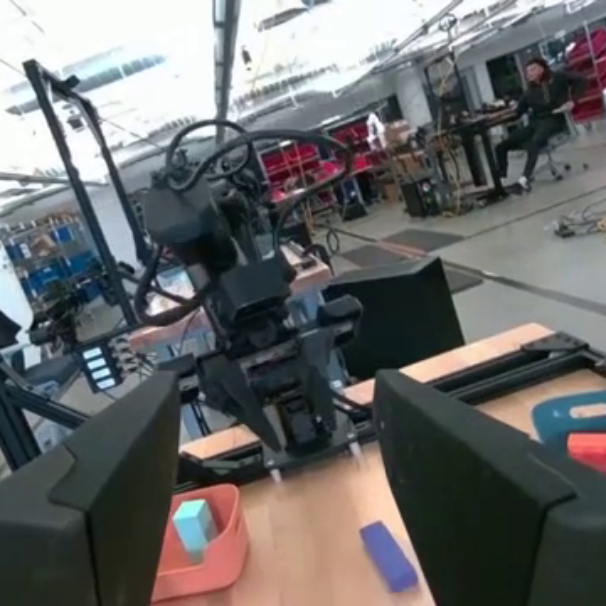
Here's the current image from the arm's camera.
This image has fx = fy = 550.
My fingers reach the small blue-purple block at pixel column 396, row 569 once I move 12.8 cm right, 32.7 cm down and 25.9 cm forward.
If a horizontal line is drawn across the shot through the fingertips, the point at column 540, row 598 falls below it.
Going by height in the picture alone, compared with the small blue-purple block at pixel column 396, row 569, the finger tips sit higher.
